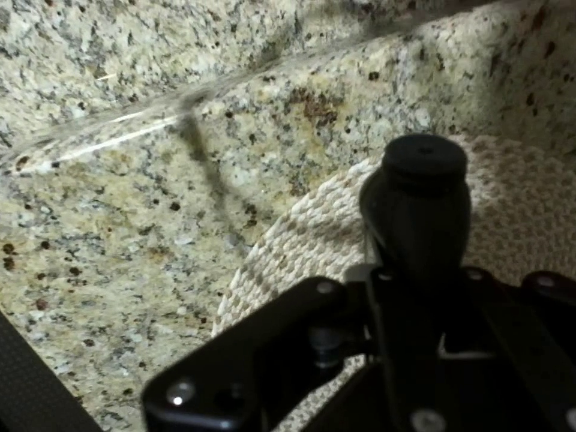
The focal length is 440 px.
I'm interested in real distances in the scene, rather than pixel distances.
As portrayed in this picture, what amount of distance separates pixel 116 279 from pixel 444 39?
274mm

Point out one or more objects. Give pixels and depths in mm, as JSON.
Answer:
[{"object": "round beige mat", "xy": [296, 252], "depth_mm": 329}]

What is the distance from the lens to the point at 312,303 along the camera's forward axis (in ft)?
0.38

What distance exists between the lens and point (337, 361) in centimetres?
12.6

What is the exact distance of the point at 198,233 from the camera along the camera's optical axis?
31.0cm

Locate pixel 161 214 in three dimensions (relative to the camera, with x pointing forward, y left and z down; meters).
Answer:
(0.298, 0.083, -0.001)

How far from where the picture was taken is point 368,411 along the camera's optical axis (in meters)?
0.08

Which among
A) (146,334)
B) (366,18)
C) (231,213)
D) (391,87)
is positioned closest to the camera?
(391,87)

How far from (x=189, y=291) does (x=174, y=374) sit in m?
0.25

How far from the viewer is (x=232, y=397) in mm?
87

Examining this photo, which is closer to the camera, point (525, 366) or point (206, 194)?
point (525, 366)

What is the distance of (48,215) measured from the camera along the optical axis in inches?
11.17

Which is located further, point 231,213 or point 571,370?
point 231,213

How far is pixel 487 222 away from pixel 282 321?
0.30 m

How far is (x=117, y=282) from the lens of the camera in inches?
12.42

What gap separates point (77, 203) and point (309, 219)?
0.15 m

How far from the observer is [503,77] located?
299 mm

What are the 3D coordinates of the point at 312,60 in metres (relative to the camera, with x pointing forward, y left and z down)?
(0.283, -0.016, -0.100)
